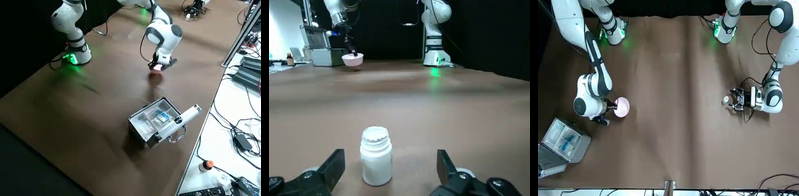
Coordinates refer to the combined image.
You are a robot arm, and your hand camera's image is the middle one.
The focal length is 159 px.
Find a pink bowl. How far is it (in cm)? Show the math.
Position in the image: (352, 60)
Endpoints: (343, 60), (363, 59)
Apparent span = √((363 - 343)² + (60 - 59)²) = 20 px
Actual span ≈ 10.6 cm
Distance = focal length × actual span / apparent span = 159 × 10.6 / 20 = 84.3 cm
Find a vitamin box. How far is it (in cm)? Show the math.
Position in the image: (376, 157)
Endpoints: (376, 126), (376, 185)
Apparent span = 185 - 126 = 59 px
Actual span ≈ 6.1 cm
Distance = focal length × actual span / apparent span = 159 × 6.1 / 59 = 16.4 cm
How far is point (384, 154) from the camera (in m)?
0.154
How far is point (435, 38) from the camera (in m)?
1.079
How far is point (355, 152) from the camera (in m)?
0.217
